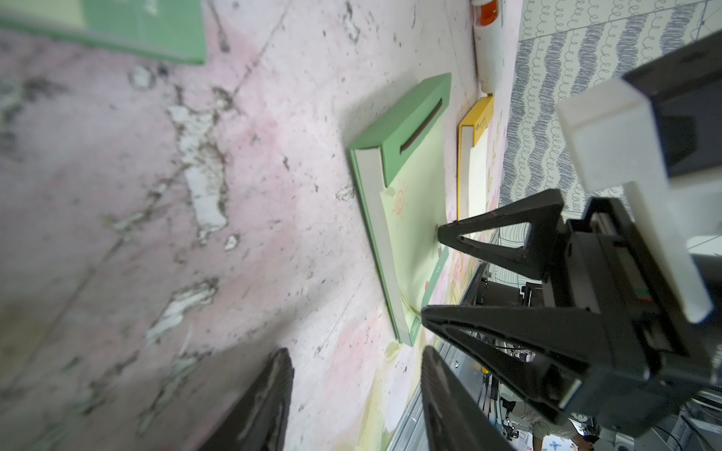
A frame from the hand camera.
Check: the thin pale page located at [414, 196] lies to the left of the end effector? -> No
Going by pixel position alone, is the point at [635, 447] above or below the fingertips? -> Below
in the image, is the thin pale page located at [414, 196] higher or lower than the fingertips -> Higher
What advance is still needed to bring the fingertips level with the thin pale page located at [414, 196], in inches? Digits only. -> 2.8
